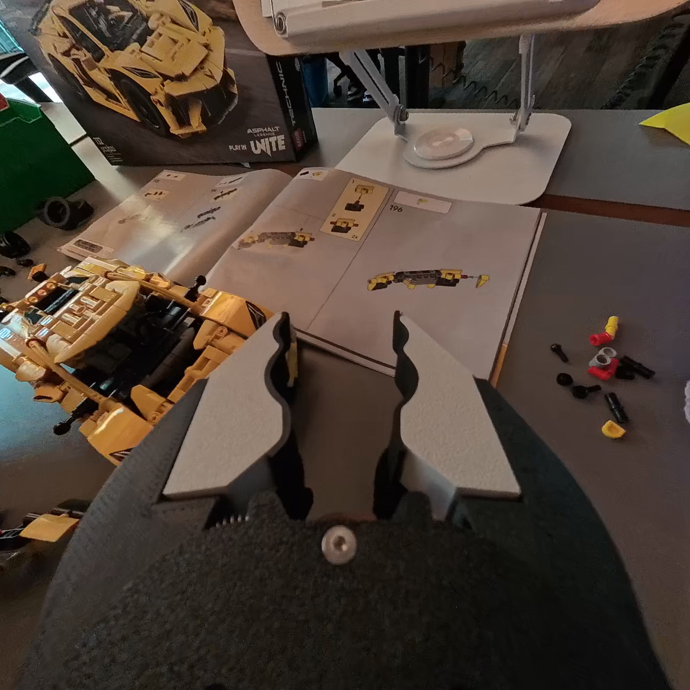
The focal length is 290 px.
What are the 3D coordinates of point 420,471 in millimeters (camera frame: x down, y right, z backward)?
(29, 17, -67)

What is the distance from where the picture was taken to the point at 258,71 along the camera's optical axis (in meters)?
0.312

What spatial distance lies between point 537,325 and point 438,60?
241.1 cm

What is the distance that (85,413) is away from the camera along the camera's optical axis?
18.0 centimetres

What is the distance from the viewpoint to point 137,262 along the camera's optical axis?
0.330m

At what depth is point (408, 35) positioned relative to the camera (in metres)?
0.196

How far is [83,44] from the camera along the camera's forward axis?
357mm

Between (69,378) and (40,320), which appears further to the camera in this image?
(40,320)

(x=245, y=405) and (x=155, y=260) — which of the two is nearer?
(x=245, y=405)

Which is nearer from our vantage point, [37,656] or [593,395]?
[37,656]

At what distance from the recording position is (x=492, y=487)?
0.062 meters

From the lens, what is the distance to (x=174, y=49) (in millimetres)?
325

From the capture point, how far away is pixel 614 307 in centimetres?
19.1

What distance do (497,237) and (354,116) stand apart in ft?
1.070

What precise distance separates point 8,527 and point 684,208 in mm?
539

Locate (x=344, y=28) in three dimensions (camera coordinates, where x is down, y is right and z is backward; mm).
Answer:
(-220, 0, -201)

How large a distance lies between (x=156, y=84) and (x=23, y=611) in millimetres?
522

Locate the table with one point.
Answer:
(597,485)
